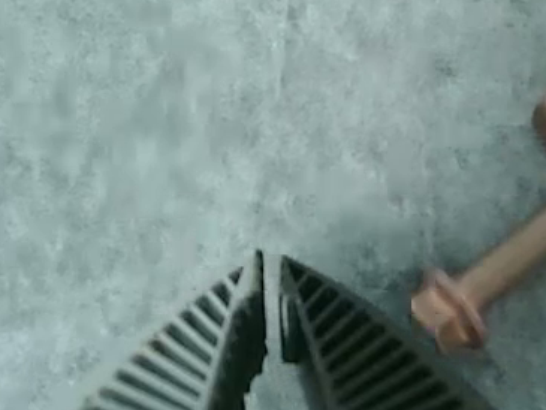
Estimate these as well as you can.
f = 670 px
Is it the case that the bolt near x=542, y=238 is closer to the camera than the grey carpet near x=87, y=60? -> Yes.
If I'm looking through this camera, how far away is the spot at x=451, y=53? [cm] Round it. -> 15cm.
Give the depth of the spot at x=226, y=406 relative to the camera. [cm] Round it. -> 10cm.
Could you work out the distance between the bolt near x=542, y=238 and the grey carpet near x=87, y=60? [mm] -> 112mm.
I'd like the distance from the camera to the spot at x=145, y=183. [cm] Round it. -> 16cm.
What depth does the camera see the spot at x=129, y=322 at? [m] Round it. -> 0.15m.
